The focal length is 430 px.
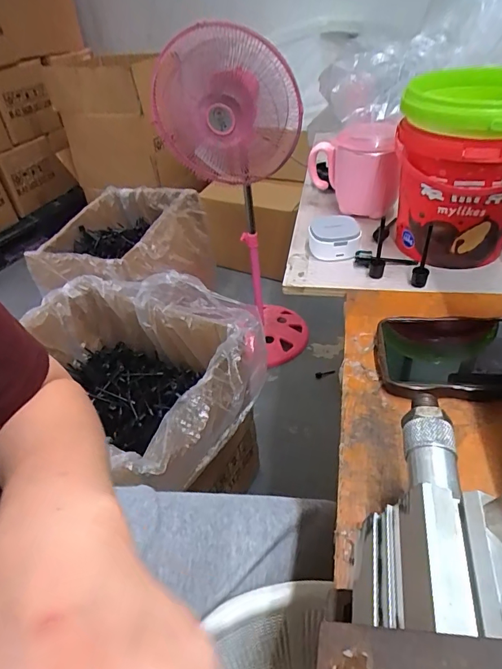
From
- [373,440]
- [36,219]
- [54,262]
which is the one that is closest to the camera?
[373,440]

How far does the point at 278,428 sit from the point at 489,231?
85.2cm

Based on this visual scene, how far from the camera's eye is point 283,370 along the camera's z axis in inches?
53.01

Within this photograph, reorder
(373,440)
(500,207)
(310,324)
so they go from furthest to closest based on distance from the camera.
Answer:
(310,324)
(500,207)
(373,440)

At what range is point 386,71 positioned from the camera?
0.605 meters

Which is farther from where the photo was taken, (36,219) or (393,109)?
(36,219)

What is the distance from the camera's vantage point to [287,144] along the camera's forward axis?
43.13 inches

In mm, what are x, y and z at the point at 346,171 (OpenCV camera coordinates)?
(112, -191, 509)

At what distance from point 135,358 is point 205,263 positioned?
46.4cm

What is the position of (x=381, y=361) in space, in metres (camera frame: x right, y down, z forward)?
(0.101, 0.021, 0.336)

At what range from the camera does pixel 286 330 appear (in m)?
1.433

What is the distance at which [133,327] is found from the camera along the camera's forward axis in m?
0.947

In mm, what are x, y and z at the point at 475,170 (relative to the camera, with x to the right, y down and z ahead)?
(189, -139, 366)

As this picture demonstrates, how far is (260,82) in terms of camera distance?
37.86 inches

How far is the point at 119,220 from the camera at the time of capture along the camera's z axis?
1.427 meters

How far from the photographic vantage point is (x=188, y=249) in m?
1.266

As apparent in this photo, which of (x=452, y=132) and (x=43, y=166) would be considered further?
(x=43, y=166)

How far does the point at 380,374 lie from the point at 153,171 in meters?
1.562

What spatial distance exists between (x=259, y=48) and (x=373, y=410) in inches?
34.04

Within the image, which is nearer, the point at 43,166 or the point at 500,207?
the point at 500,207

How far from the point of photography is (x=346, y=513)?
253 mm

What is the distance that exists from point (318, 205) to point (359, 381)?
31.5 centimetres

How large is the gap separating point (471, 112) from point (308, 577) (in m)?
0.416
